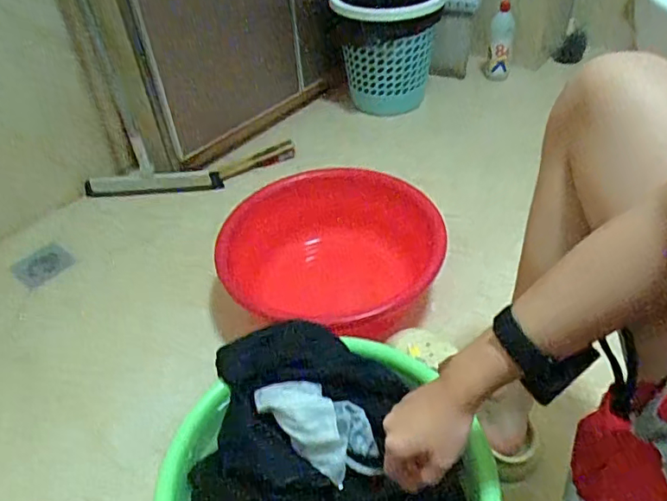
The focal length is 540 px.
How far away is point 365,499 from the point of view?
1.896 ft

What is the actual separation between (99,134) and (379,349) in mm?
782

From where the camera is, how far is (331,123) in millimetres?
1277

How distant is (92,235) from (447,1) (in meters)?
0.929

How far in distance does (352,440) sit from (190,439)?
0.626 ft

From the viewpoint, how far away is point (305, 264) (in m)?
0.928

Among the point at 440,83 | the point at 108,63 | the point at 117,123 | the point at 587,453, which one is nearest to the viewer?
the point at 587,453

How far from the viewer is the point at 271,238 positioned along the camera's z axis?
34.19 inches

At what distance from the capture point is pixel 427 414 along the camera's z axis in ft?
1.612

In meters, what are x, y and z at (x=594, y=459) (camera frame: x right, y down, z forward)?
(0.201, 0.161, 0.416)

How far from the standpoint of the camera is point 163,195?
116.0 centimetres

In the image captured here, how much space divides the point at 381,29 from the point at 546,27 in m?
0.543

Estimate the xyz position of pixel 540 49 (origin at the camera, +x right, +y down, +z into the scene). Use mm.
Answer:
(556, -540, 1453)

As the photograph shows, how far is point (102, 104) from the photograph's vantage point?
109.3cm

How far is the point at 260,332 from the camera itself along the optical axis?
0.718 meters

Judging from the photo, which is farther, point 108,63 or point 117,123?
point 117,123

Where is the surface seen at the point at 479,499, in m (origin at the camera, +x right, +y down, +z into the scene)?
(0.152, 0.261, 0.565)

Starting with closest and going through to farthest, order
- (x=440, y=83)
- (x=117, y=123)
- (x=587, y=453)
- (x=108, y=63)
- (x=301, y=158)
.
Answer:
(x=587, y=453), (x=108, y=63), (x=117, y=123), (x=301, y=158), (x=440, y=83)

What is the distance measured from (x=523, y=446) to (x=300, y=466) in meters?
0.285

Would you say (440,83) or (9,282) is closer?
(9,282)

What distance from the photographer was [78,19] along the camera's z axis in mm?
989

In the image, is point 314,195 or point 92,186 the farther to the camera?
point 92,186

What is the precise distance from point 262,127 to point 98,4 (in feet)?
1.506
